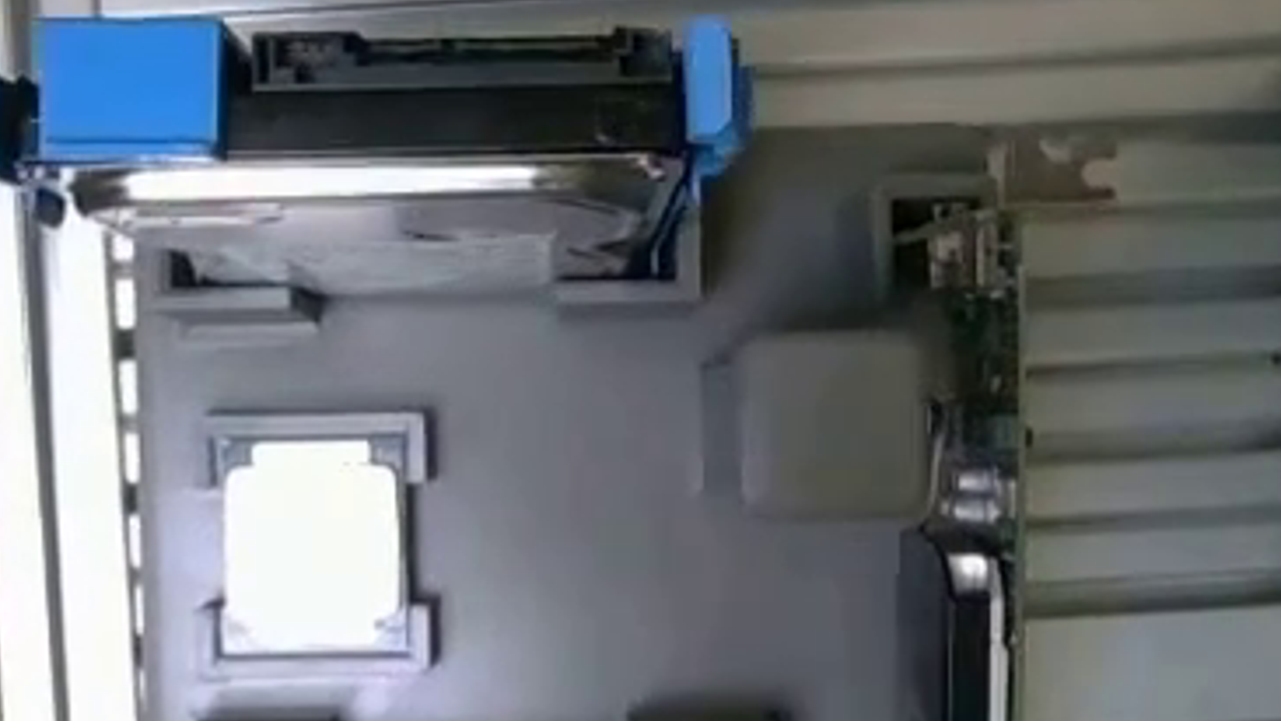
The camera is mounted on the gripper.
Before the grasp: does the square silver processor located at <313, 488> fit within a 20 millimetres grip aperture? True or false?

False.

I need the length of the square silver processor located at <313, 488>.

My estimate is 65 millimetres.

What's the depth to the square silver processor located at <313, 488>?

Roughly 336 millimetres.

